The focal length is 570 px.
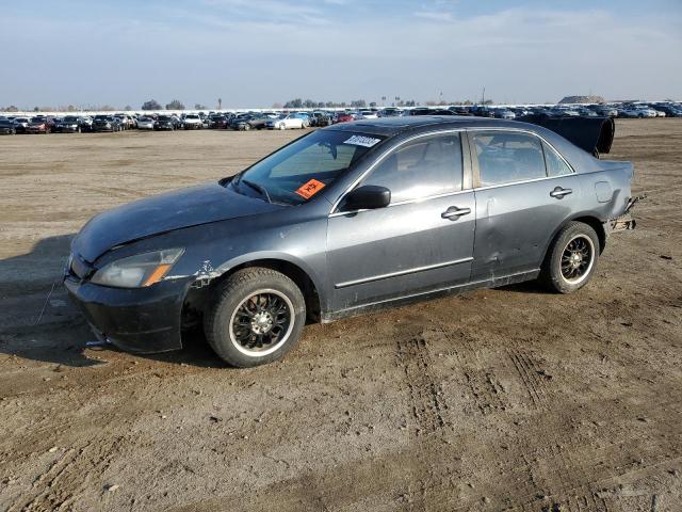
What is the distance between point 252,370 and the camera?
3904 millimetres

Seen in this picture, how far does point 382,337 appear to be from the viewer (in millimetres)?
4457

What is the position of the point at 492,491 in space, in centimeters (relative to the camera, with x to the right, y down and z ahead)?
(73, 113, 272)

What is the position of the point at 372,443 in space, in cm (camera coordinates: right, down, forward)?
(17, 102, 310)

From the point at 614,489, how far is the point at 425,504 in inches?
36.6

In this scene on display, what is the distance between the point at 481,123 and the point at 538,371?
219cm

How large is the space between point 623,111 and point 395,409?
74421 millimetres

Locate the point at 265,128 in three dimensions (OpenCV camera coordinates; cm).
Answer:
(-641, -1086, 4847)

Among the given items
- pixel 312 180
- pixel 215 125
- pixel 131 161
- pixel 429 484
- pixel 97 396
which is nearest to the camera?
pixel 429 484

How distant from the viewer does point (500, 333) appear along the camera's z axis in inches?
180

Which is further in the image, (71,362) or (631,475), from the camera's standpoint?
(71,362)

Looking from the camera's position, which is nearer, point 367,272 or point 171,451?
point 171,451

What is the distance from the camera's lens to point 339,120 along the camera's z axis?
45688 mm

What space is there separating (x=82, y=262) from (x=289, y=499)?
2241 millimetres

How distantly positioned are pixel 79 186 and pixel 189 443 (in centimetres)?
1079

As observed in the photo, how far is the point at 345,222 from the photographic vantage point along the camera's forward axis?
13.3 feet

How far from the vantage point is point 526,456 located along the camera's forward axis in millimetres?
3002

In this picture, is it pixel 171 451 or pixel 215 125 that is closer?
pixel 171 451

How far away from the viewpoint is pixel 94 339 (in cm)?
429

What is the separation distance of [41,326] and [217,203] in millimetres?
1747

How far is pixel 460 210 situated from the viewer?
447cm

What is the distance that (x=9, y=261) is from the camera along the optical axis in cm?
629

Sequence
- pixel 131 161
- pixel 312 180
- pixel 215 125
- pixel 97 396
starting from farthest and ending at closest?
1. pixel 215 125
2. pixel 131 161
3. pixel 312 180
4. pixel 97 396
